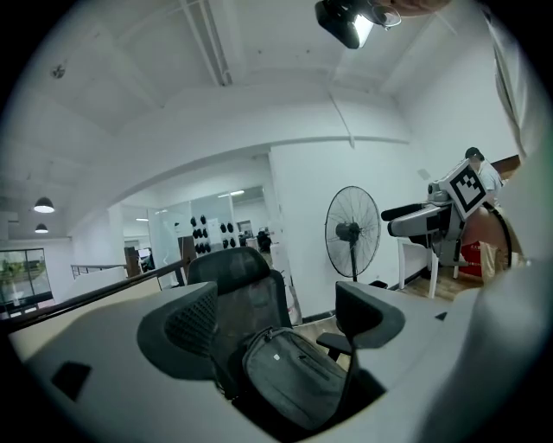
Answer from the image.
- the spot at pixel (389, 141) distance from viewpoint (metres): 1.42
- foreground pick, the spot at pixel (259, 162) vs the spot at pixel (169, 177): spot at pixel (169, 177)
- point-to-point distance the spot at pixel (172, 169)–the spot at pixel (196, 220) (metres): 2.24
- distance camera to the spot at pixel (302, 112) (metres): 1.36
